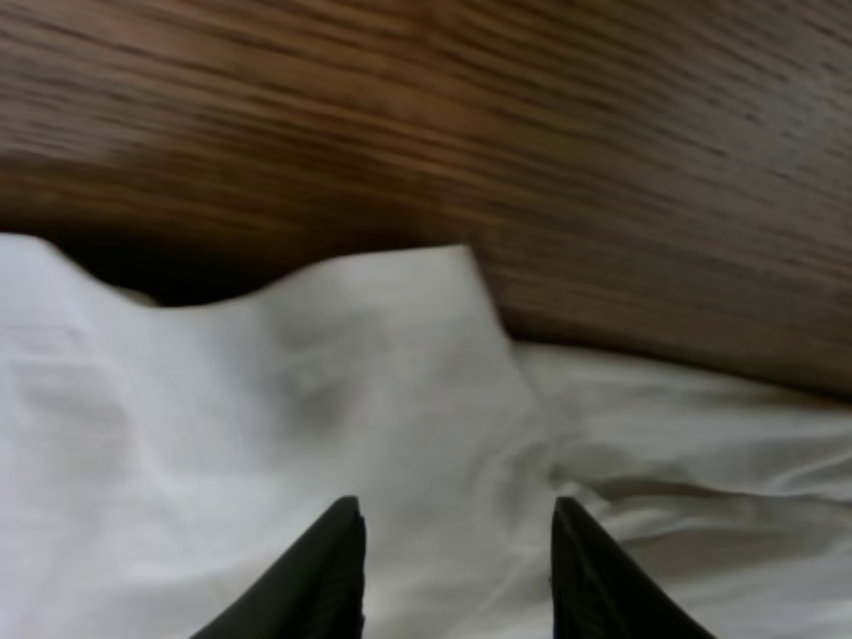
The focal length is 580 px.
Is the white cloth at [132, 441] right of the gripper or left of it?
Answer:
left
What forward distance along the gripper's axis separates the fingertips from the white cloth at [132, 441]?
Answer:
about 0.029 m
